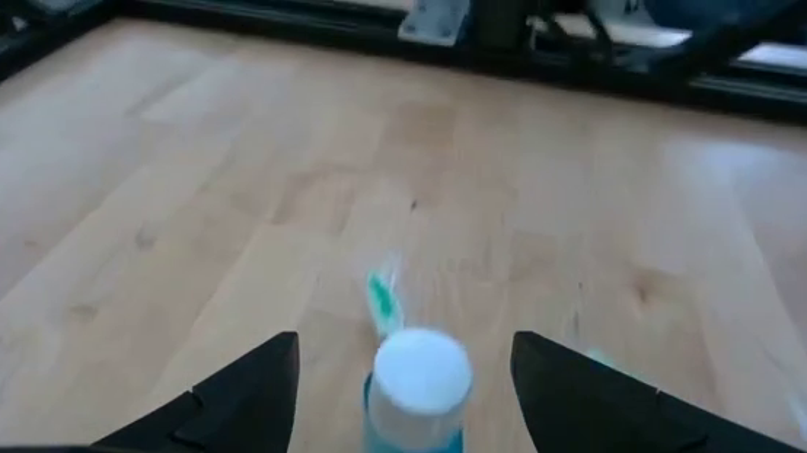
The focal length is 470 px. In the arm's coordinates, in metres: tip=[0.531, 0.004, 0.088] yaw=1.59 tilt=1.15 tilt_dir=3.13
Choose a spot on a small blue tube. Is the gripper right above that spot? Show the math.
Small blue tube: at (417, 421)
Where the gripper would land: (404, 347)
Gap right in the image ≈ 0.002 m
Gap up in the image ≈ -0.016 m
Image right, in the arm's axes = (cos(yaw), sin(yaw)) = (cos(1.59), sin(1.59)) = (-0.019, 1.000)
Image up, in the arm's axes = (-sin(yaw), cos(yaw)) = (-1.000, -0.019)
Move = gap right · image right + gap up · image up = 0.002 · (-0.019, 1.000) + (-0.016) · (-1.000, -0.019) = (0.016, 0.002) m
Goal = tip + move = (0.531, 0.004) + (0.016, 0.002) = (0.547, 0.006) m
Distance to move = √(0.016² + 0.002²) = 0.016 m
Lined up (within 0.02 m)? 0.016 < 0.02, so yes
